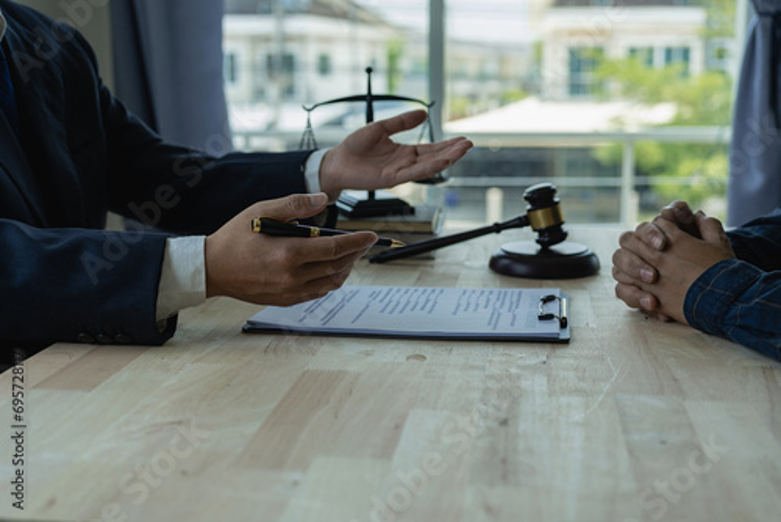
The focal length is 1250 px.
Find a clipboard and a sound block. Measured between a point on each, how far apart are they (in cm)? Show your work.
Clipboard: at (424, 314), depth: about 115.2 cm
Sound block: at (545, 260), depth: about 133.3 cm
Difference across the image: about 14.4 cm
Depth difference = 133.3 - 115.2 = 18.1 cm
Total distance = sqrt(difference across the image^2 + depth difference^2) = sqrt(14.4^2 + 18.1^2) = 23.1 cm
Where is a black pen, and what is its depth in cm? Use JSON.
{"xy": [306, 232], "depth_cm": 108.4}
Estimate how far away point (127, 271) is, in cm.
106.1
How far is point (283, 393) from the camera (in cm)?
96.2
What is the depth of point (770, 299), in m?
1.06
